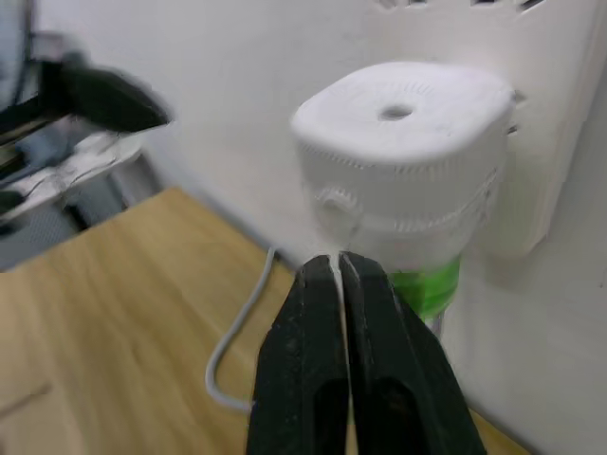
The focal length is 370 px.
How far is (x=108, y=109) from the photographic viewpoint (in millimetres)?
179

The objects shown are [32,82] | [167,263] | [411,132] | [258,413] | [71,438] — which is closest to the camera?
[258,413]

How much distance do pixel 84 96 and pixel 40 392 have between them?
1.026 ft

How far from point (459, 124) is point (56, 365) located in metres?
0.430

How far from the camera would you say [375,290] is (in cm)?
7.5

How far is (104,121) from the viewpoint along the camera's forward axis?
0.601 ft

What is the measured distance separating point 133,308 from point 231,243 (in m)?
0.135

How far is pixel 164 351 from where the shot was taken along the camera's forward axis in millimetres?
360

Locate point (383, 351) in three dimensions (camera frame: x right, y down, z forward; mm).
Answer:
(14, 21, 62)

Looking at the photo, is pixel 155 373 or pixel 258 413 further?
pixel 155 373

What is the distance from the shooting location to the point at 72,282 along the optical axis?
46.2 cm

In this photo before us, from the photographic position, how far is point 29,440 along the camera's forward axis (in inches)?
12.32

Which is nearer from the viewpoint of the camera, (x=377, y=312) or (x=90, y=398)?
(x=377, y=312)

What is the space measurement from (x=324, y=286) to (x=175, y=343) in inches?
13.02

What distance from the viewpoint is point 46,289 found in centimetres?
46.1

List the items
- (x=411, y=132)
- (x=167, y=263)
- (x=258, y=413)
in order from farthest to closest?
(x=167, y=263), (x=411, y=132), (x=258, y=413)

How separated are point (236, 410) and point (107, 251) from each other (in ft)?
1.018

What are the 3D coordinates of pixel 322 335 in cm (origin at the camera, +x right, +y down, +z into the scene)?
(0.4, 1.9, 6.6)

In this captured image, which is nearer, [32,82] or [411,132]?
[411,132]

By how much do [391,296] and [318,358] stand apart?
0.021 meters

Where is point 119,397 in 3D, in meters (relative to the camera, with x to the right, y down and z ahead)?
(-0.164, 0.153, 0.329)

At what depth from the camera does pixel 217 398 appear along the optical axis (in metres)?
0.311

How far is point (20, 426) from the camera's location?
325 mm
